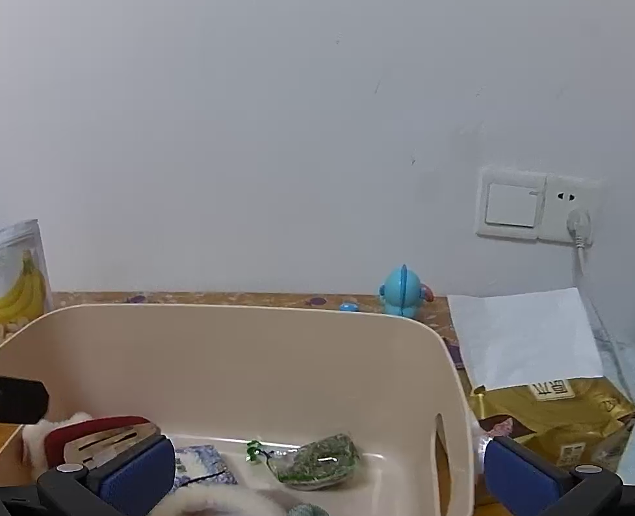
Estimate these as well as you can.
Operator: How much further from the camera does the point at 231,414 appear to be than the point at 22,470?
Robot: 8.1 cm
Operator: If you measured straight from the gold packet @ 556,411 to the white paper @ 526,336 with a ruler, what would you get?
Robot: 7.0 cm
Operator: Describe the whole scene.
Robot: A large beige plastic bin holds several items, including a clear bag of something green tied at one end. Around it are a pouch with bananas pictured on it, a small blue toy, a sheet of white paper and a gold packet. Behind them is a plain pale wall with a switch and a socket that has a white plug in it.
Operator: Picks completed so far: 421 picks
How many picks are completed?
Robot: 421 picks have been completed so far.
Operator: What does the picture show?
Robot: It shows a gripper's view of a beige bin with a few items inside, set against a pale wall with a switch and socket.
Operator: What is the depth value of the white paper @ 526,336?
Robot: 34.2 cm
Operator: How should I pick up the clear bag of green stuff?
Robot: Grip it gently so the thin bag doesn't tear or its contents get crushed.
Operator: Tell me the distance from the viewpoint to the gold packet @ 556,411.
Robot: 28.7 cm
